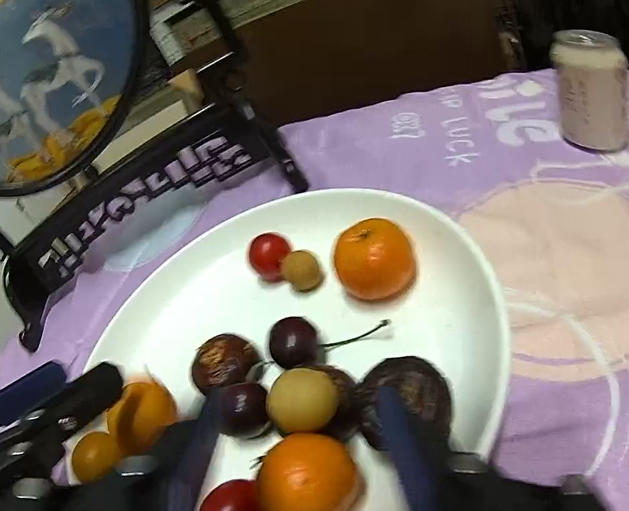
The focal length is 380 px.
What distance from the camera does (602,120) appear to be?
8.55 inches

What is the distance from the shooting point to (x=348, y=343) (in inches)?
7.77

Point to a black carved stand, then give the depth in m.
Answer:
[18,60], 0.253 m

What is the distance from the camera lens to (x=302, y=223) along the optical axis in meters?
0.266

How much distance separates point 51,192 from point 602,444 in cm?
159.5

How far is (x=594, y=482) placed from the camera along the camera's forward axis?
9.9cm

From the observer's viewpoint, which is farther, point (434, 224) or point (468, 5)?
point (468, 5)

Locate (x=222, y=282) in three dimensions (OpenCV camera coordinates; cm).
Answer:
(-6.7, 1.9, 27.2)

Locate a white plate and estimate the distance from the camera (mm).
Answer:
[434, 325], 181 mm

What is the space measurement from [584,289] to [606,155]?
151 mm

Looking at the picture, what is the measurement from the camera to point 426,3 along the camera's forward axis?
29.58 inches

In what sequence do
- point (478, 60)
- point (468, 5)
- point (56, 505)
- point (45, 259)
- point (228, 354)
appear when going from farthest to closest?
point (478, 60)
point (468, 5)
point (45, 259)
point (228, 354)
point (56, 505)

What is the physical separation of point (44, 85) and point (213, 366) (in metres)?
0.330

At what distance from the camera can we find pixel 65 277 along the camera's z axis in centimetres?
41.5

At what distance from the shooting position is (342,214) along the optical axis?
0.252 m

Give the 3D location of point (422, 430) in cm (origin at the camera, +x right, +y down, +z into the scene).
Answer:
(3.0, 4.7, 9.2)

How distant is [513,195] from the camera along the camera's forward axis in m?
0.238

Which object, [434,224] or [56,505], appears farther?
[434,224]

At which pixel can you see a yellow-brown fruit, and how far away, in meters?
[301, 400], 0.138 meters

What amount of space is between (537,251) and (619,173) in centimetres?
11.5

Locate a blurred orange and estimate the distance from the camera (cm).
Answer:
(143, 411), 18.1 cm

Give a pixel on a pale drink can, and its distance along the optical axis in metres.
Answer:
[592,90], 0.207 metres
